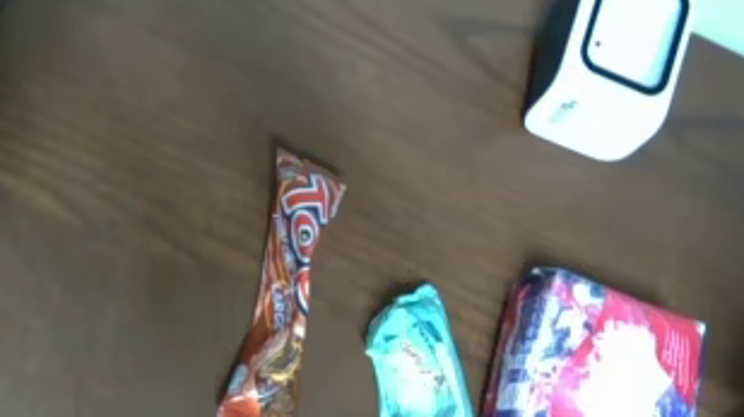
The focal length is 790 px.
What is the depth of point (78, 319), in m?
0.45
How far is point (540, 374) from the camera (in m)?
0.46
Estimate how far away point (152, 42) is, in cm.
51.6
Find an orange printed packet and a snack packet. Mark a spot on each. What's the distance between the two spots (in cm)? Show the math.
Orange printed packet: pixel (256, 413), depth ≈ 44.3 cm
Snack packet: pixel (422, 386), depth ≈ 46.4 cm
Gap across the image ≈ 9.8 cm
Depth gap = 46.4 - 44.3 = 2.1 cm
Straight-line distance = sqrt(gap across the image^2 + depth gap^2) = sqrt(9.8^2 + 2.1^2) = 10.0 cm
